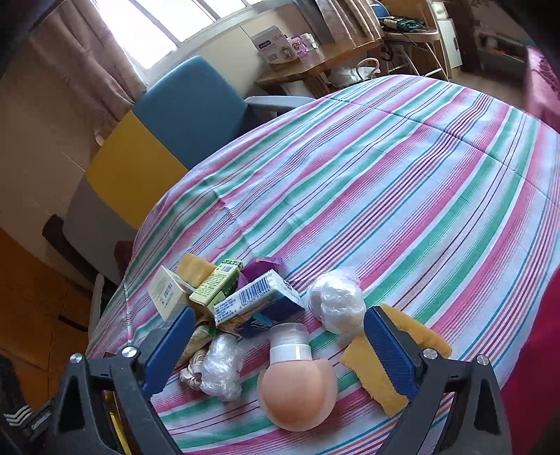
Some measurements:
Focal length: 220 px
> Please tell me the depth of the spot at pixel 242,77 as seen from the camera. I need it in mm. Format: JSON
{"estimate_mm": 918}
> Estimate the distance that separates the green carton at 217,284 and the white box at 168,292. I need it in mm. Format: JSON
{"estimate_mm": 89}
> In this picture, how far from the camera is the green carton at 217,284 (mm)? Format: JSON
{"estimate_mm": 227}
> Depth check: which is nearer the camera, the sponge at 376,373 or the spot at pixel 271,265? Format: JSON
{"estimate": "sponge at 376,373"}
> the depth at the pink bottle at 298,389 (mm)? Format: JSON
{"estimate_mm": 135}
> closer one? the spot at pixel 303,78 / the white box at 168,292
Format: JSON
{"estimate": "white box at 168,292"}
> In this image, which is closer: the spot at pixel 392,173 or the barcoded carton at 256,298? Format: JSON
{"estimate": "barcoded carton at 256,298"}
